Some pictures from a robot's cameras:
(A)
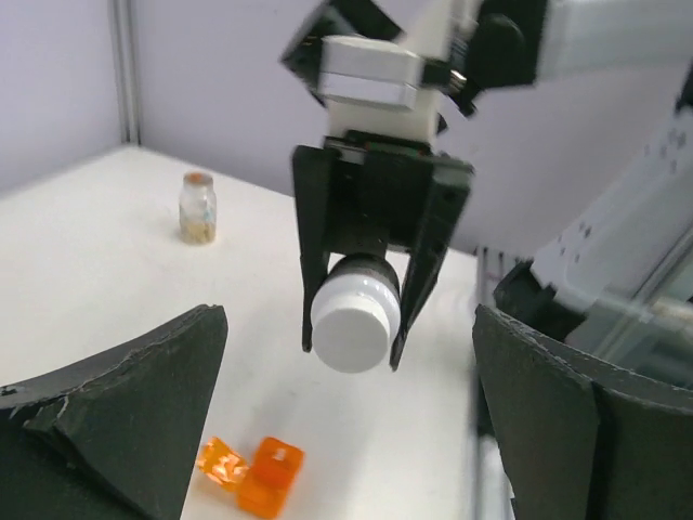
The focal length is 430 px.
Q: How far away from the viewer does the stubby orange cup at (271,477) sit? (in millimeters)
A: 349mm
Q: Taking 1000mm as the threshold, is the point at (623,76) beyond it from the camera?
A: Nope
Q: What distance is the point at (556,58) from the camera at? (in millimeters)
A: 276mm
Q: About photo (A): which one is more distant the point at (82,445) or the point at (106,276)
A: The point at (106,276)
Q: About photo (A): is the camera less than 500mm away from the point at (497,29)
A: Yep
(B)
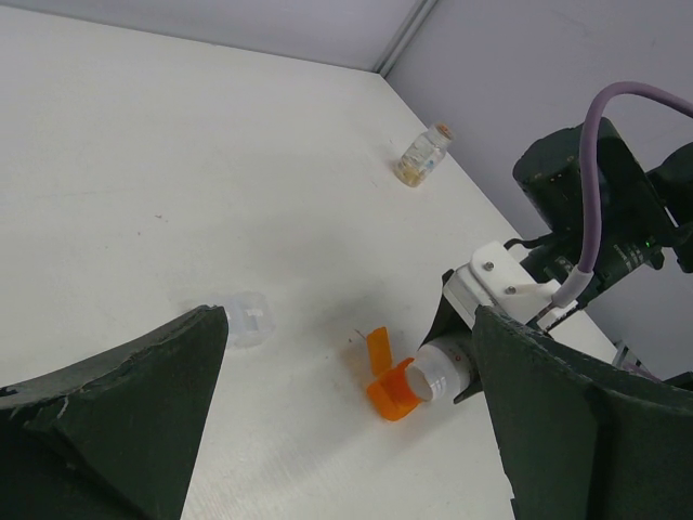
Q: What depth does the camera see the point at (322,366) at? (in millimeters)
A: 375mm
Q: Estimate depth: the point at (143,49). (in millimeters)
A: 509mm
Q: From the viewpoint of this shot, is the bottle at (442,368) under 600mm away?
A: Yep
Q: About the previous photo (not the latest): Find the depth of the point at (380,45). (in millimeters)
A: 187mm
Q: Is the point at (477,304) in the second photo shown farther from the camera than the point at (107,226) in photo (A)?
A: Nope
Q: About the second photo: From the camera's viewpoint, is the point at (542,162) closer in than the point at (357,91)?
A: Yep
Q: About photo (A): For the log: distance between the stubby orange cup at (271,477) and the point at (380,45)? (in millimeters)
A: 328mm
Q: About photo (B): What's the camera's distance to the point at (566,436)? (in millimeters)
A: 84mm
